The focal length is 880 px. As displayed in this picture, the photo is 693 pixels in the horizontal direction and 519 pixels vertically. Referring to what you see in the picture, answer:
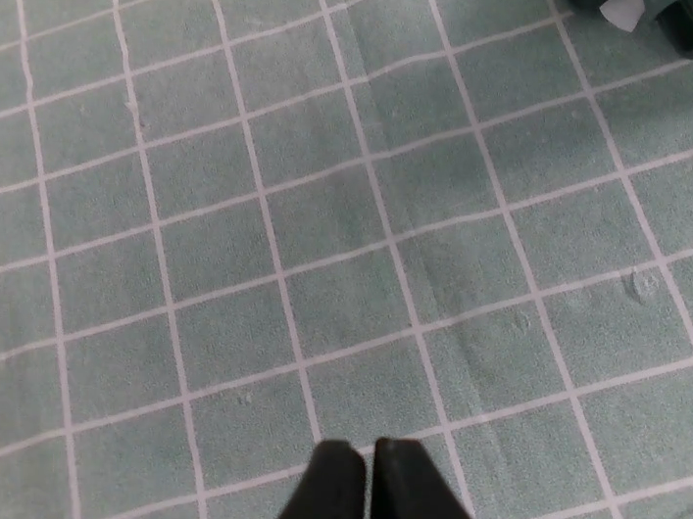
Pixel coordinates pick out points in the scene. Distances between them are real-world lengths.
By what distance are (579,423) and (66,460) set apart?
19.9cm

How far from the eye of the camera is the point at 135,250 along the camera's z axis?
0.381m

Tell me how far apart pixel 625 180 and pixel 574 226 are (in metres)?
0.028

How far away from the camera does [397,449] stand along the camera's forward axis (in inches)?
4.40

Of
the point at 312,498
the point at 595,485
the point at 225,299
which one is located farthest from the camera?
the point at 225,299

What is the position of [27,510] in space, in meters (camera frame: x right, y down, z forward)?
(-0.124, 0.098, 0.343)

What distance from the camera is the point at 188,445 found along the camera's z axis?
0.343 meters

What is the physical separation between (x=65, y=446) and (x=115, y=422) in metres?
0.022

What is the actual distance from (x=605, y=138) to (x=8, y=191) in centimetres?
26.3

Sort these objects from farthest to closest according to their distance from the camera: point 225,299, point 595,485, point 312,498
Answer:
1. point 225,299
2. point 595,485
3. point 312,498

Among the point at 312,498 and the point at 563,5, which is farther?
the point at 563,5

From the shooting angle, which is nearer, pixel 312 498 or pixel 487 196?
pixel 312 498

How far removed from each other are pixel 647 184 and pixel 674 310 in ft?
0.174

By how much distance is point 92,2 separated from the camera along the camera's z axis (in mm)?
438

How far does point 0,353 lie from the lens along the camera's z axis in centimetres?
37.3

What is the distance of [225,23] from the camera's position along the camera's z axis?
0.418m

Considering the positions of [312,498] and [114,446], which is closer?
[312,498]

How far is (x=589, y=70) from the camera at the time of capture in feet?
1.225

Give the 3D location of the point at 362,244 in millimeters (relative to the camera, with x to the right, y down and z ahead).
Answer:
(6, -6, 362)

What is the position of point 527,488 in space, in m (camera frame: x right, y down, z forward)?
(0.065, 0.082, 0.315)

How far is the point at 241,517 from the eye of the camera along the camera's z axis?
0.328 m

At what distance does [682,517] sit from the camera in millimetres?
302

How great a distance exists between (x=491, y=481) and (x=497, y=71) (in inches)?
6.82
